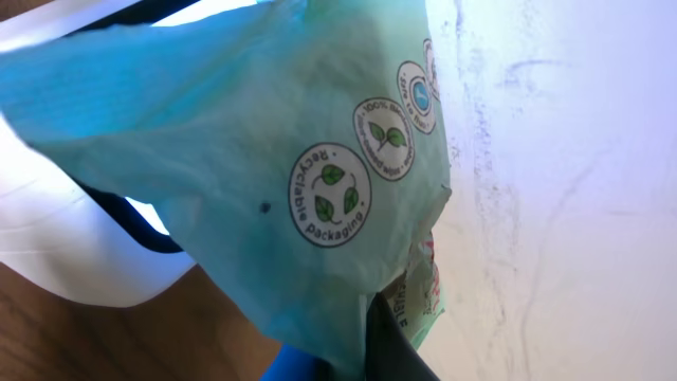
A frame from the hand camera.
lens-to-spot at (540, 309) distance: 22.6 cm
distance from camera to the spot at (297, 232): 7.3 cm
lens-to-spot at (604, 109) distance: 13.1 cm
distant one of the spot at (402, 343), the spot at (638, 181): the spot at (638, 181)
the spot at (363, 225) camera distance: 7.9 cm
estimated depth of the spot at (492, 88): 14.3 cm
